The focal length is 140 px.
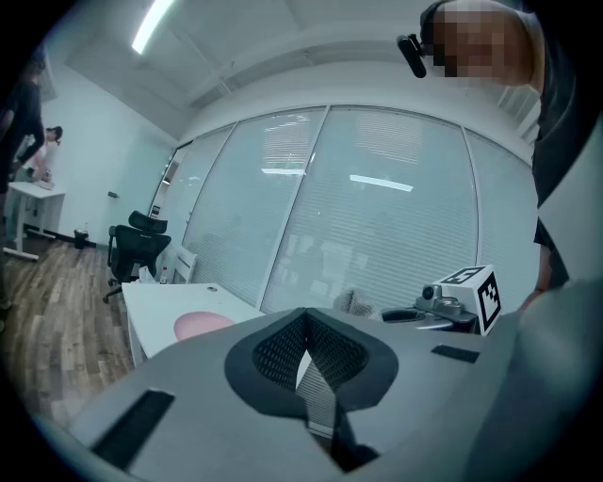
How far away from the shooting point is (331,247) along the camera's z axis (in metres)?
0.72

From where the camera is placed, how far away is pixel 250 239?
0.89m

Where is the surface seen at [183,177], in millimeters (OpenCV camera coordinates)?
(-1587, -829, 1458)

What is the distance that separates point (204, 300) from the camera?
62.1 cm

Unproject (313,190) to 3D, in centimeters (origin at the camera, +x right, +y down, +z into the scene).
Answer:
(5.8, -29.4, 81.6)

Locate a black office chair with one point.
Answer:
[138,248]

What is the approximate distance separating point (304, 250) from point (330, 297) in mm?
272

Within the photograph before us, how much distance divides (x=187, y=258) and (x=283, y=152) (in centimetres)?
120.5

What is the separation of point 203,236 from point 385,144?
5.009 ft

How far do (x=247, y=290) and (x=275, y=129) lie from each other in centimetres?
132.4

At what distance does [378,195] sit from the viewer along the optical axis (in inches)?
27.33

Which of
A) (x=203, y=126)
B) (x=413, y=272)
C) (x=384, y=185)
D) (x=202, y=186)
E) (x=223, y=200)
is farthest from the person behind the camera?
(x=203, y=126)

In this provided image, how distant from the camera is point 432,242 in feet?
1.85

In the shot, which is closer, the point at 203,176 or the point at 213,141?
the point at 203,176

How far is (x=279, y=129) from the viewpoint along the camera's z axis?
104.8 centimetres

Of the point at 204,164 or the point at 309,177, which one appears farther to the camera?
the point at 204,164

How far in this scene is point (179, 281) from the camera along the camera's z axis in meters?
1.05

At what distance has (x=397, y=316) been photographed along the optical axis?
6.00 inches
